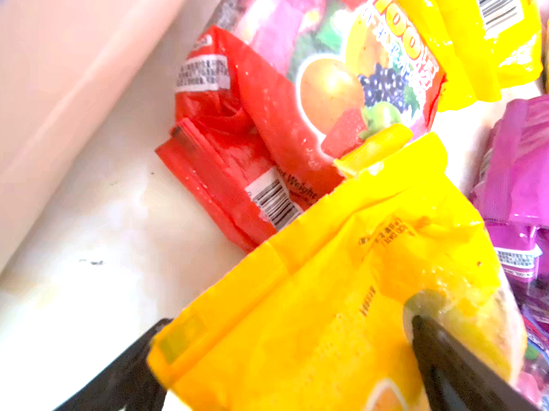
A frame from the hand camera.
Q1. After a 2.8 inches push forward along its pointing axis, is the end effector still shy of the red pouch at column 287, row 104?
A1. No.

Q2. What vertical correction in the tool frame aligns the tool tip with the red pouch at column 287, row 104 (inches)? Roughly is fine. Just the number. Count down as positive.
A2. -3

